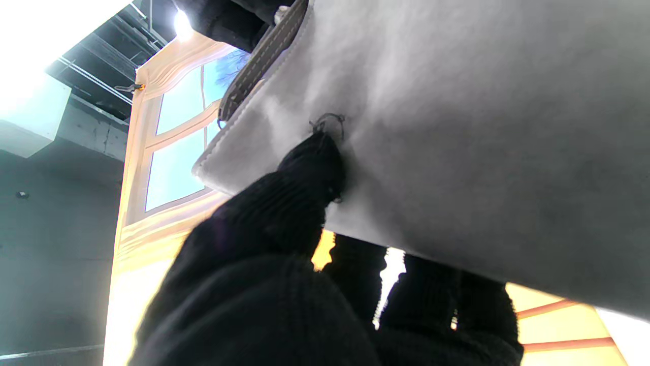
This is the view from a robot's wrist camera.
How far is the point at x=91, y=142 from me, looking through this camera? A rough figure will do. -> Looks like 223 centimeters.
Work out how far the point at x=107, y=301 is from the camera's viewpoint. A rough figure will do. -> Roughly 204 centimeters from the viewpoint.
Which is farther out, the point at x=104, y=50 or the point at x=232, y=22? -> It would be the point at x=104, y=50.
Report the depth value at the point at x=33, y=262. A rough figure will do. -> 177 centimeters or so.
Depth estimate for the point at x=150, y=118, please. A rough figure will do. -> It's about 96 centimeters away.
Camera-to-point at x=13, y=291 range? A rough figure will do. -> Roughly 162 centimeters.
